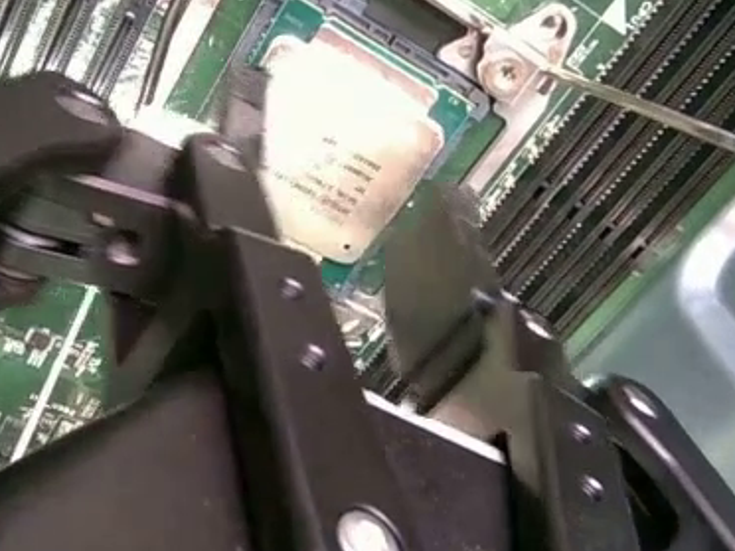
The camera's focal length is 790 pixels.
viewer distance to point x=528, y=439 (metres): 0.10
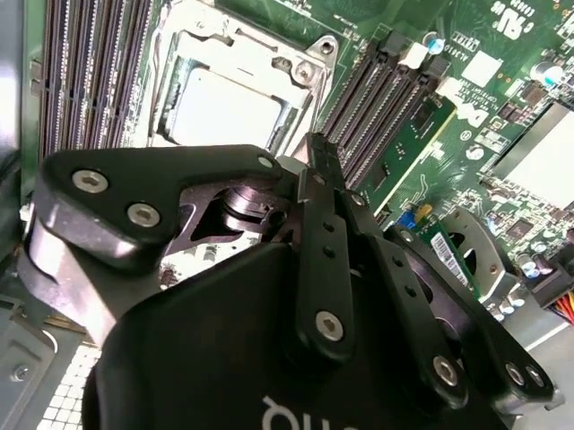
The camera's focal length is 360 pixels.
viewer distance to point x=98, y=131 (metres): 0.17
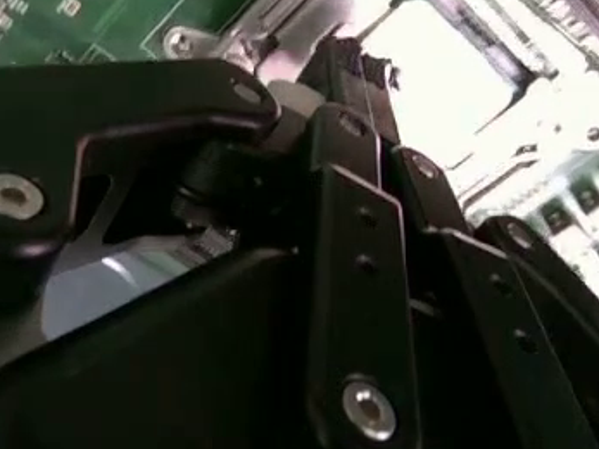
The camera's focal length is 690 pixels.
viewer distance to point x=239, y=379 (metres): 0.07
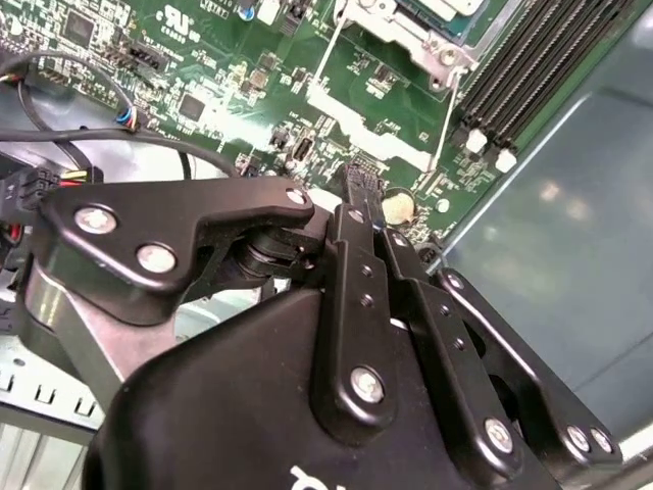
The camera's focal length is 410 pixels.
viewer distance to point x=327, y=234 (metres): 0.12
